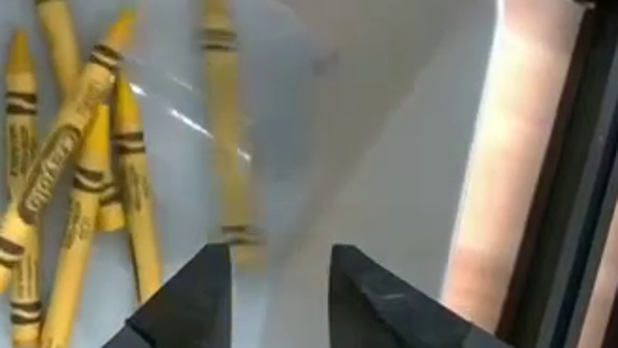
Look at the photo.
measured depth of the white bin at (426, 49) ... 15.1 cm.
the spot at (517, 254) z-depth ... 24.2 cm.
farther of the spot at (353, 313) and the spot at (543, 313) ... The spot at (543, 313).
distant one of the spot at (468, 87), the spot at (551, 290) ... The spot at (551, 290).
the spot at (468, 87) / the white bin at (426, 49) distance ... 1.6 cm.
the spot at (603, 228) distance to camera ... 24.0 cm.
camera range to the spot at (6, 230) ... 15.8 cm.
